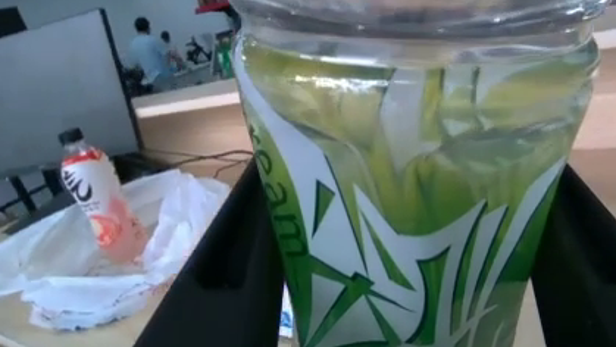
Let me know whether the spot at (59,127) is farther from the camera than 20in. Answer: Yes
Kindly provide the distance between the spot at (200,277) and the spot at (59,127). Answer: I'd say 111.5cm.
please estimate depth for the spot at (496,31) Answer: Roughly 7.0cm.
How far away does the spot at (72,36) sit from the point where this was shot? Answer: The depth is 101.2cm.
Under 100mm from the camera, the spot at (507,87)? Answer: Yes
